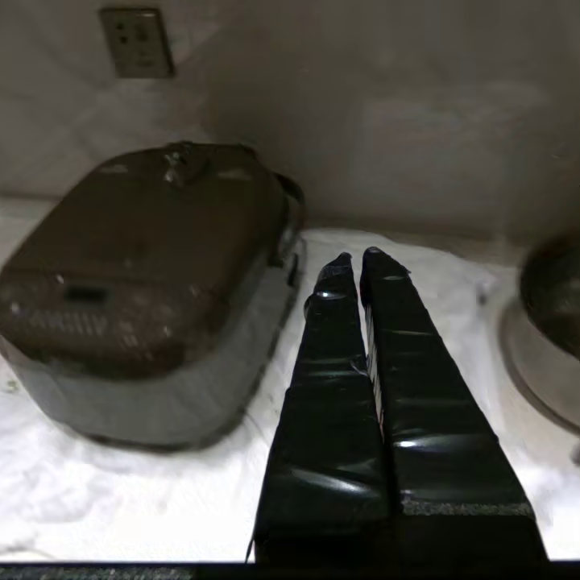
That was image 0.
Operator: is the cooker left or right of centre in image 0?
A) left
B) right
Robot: A) left
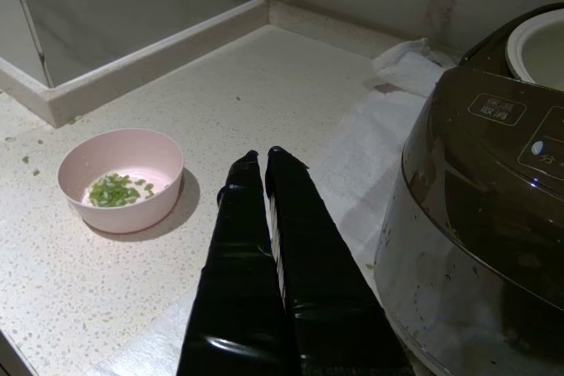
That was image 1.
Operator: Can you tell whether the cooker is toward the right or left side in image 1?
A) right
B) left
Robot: A) right
